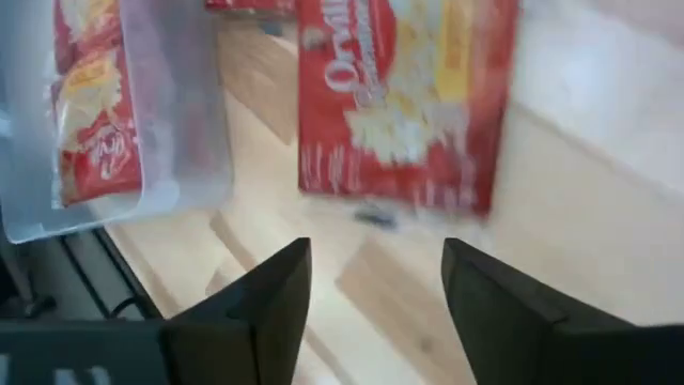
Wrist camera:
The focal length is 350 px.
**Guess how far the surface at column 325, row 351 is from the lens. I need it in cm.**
About 22.1 cm.

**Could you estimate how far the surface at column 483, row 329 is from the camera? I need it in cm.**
About 8.0 cm.

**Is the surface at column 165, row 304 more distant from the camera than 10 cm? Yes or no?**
Yes.

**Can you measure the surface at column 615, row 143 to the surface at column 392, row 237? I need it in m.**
About 0.107 m.

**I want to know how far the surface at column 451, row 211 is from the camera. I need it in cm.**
About 16.6 cm.

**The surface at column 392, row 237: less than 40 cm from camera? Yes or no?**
Yes.

